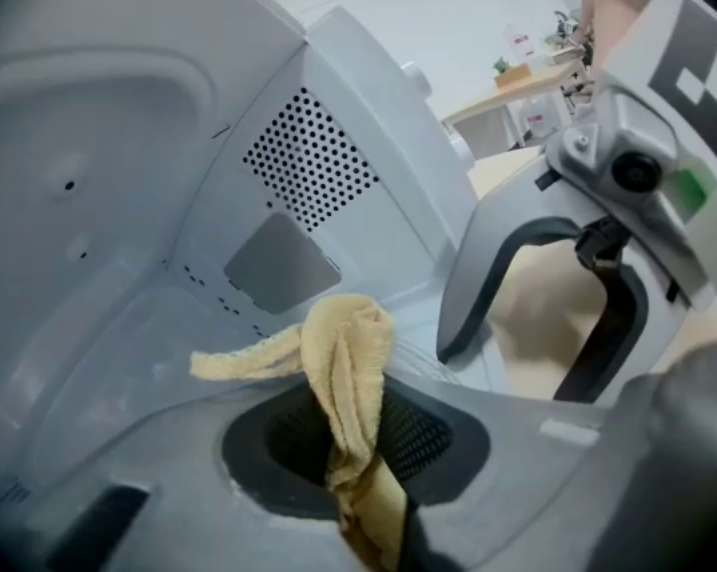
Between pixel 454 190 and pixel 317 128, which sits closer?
pixel 317 128

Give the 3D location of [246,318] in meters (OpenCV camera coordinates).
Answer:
(-0.131, 0.039, 0.218)

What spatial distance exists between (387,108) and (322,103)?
36 millimetres

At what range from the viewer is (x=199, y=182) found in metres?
0.109

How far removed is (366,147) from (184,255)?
199 millimetres

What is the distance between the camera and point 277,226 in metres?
0.130

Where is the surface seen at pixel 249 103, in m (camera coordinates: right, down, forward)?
(-0.059, -0.098, 0.075)

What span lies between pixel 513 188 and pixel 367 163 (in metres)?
0.072

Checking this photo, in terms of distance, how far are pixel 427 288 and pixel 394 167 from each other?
8.7cm

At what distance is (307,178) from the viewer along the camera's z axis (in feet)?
0.345

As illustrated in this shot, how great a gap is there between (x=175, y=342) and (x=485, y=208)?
29.8 centimetres

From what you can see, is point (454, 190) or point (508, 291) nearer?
point (454, 190)

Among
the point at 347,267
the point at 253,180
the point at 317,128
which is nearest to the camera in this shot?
the point at 317,128

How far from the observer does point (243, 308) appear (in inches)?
8.09

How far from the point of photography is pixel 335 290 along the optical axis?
0.162 meters

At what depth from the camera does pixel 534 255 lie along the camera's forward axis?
159 mm

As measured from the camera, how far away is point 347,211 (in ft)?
0.382

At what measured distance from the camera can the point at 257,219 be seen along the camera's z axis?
0.419 feet

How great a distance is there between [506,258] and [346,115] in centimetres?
10.2

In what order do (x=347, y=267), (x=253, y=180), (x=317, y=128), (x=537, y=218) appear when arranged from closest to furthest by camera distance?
(x=537, y=218), (x=317, y=128), (x=253, y=180), (x=347, y=267)

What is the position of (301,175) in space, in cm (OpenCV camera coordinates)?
(-3.3, -6.4, 10.4)

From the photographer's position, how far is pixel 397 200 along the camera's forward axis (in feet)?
0.355
